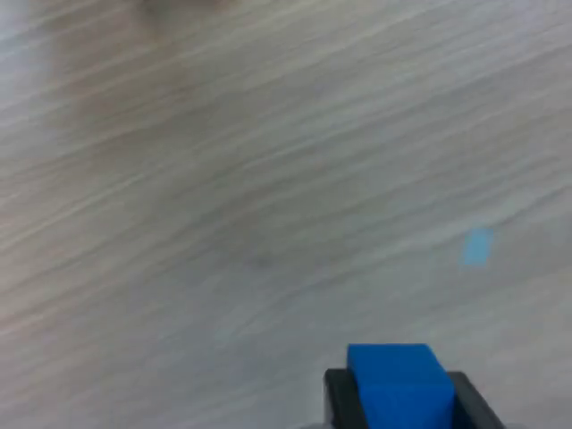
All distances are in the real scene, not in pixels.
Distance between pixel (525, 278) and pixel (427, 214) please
Approximately 5.1cm.

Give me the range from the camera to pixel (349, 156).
Approximately 21.0cm.

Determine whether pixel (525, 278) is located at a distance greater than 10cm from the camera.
Yes.

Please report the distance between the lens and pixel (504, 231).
Approximately 22.2cm.

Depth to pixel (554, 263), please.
Approximately 22.7cm.

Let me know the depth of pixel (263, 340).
Approximately 22.7cm.

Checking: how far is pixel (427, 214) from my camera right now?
Approximately 21.8cm.

